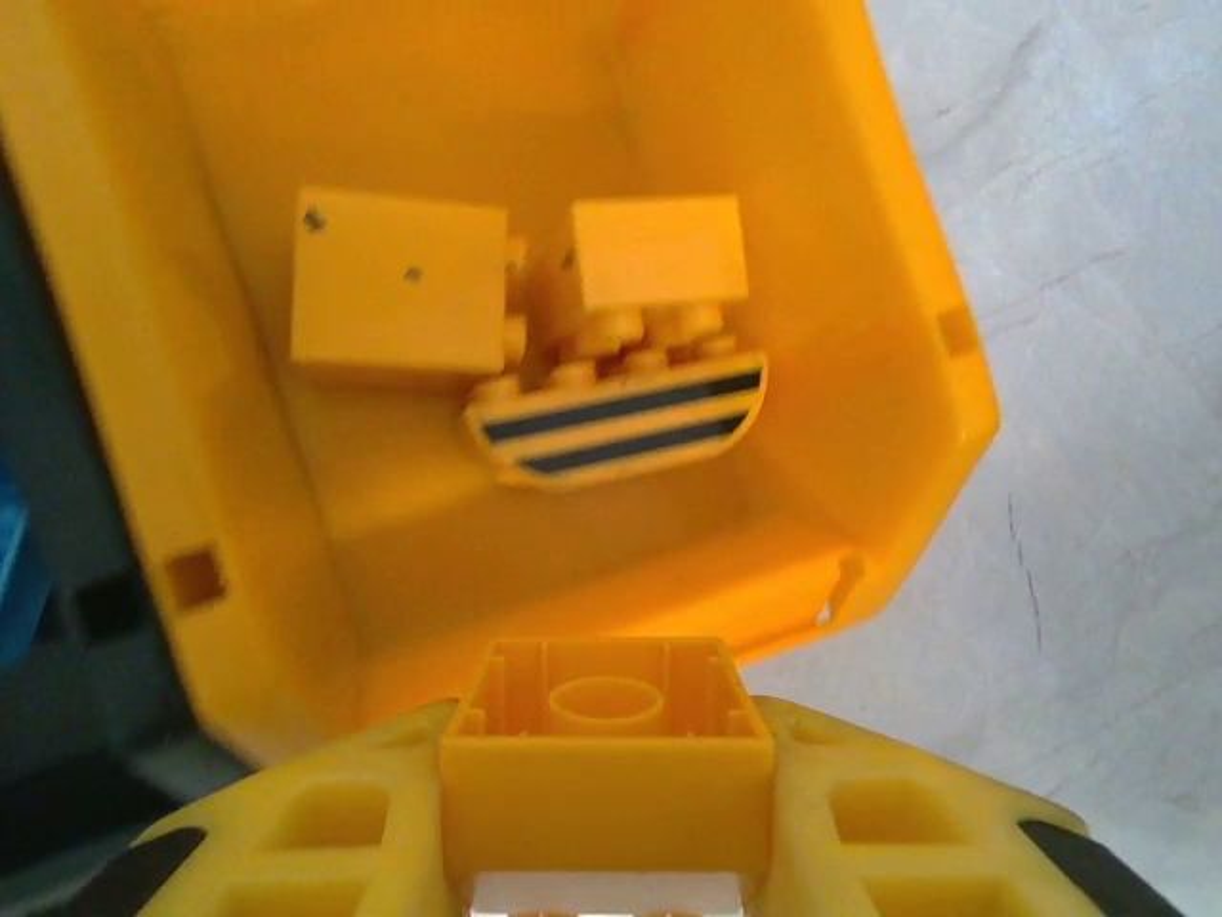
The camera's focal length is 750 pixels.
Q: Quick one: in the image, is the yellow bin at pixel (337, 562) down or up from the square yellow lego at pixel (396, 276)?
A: down
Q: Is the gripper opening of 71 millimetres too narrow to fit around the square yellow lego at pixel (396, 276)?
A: nope
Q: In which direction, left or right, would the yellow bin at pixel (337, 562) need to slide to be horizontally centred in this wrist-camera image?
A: right
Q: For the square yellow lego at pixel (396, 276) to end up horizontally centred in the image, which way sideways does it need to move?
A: right
